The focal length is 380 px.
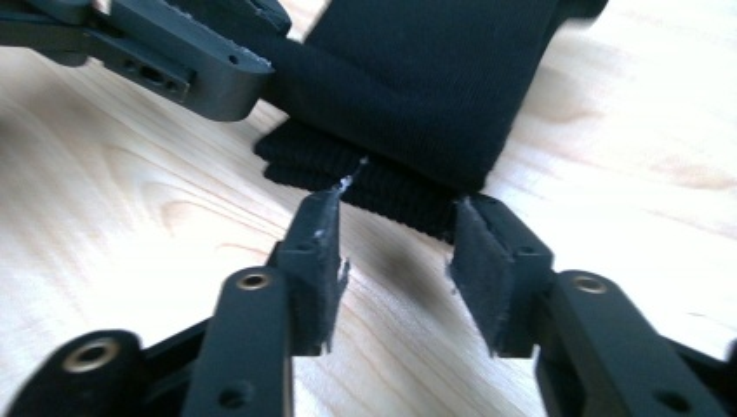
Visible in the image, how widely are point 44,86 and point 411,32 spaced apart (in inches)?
7.24

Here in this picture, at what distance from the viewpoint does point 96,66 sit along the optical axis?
0.616 ft

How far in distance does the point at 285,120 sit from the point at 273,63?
25mm

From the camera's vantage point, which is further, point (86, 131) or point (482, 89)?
point (86, 131)

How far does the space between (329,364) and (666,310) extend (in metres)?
0.099

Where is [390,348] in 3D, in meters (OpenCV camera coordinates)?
(0.007, 0.041, 0.111)

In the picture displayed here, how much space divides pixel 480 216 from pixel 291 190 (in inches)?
3.12

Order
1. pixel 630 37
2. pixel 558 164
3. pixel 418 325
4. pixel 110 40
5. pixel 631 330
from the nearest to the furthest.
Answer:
pixel 631 330, pixel 110 40, pixel 418 325, pixel 558 164, pixel 630 37

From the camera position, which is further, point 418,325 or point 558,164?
point 558,164

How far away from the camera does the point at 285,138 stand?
0.120 metres

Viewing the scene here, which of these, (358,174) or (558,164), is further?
(558,164)

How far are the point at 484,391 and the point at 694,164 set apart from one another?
0.355ft

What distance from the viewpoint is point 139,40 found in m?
0.086

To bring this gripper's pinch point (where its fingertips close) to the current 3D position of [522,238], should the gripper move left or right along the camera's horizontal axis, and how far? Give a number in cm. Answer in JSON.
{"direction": "right", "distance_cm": 2.1}

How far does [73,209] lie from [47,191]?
0.057 ft

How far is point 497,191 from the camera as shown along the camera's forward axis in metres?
0.132

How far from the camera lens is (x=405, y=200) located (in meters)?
0.108

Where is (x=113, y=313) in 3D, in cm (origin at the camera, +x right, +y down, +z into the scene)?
(-8.4, 3.5, 12.4)

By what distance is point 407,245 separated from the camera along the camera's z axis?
0.125 meters

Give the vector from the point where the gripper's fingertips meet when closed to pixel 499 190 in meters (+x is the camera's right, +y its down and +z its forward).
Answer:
(0.037, -0.013, 0.020)

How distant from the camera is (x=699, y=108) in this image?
141 mm

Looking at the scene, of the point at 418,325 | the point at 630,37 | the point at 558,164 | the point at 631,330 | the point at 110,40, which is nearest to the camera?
the point at 631,330

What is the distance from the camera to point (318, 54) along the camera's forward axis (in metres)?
0.104

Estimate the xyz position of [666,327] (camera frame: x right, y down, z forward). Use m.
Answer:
(0.085, 0.034, 0.106)

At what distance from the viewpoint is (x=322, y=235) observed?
7.2 centimetres

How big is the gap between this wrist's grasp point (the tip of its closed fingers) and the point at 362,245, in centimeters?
1.9

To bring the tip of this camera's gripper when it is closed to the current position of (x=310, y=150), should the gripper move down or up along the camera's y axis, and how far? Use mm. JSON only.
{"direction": "up", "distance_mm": 24}
